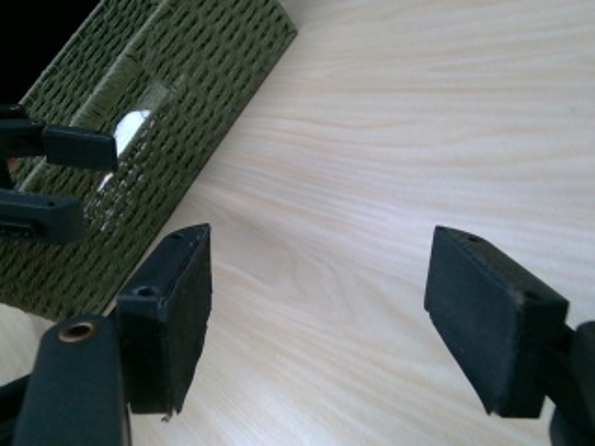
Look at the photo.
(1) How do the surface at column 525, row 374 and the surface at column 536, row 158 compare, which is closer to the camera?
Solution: The surface at column 525, row 374
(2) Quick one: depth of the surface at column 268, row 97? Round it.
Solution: 40cm
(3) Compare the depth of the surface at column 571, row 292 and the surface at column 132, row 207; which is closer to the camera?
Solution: The surface at column 571, row 292
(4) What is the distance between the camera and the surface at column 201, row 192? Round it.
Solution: 39cm
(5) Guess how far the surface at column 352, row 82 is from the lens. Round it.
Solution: 34cm
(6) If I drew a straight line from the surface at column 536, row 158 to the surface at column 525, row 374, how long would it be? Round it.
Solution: 19cm
